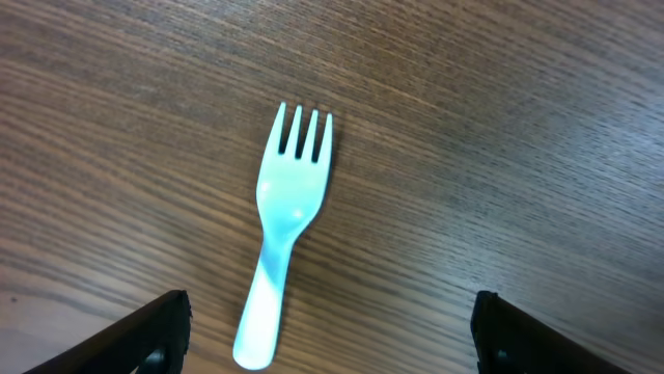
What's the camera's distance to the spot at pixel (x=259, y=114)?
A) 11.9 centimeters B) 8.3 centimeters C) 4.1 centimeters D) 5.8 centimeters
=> A
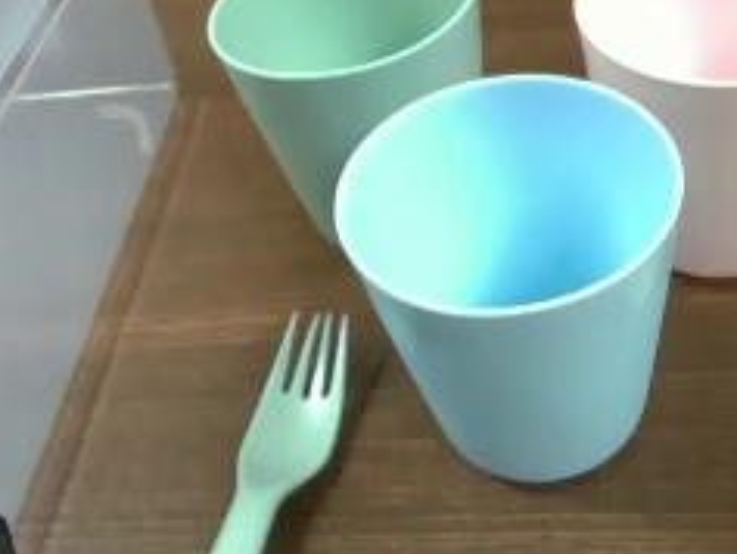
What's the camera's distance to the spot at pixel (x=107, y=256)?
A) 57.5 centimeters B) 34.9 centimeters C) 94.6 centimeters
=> B
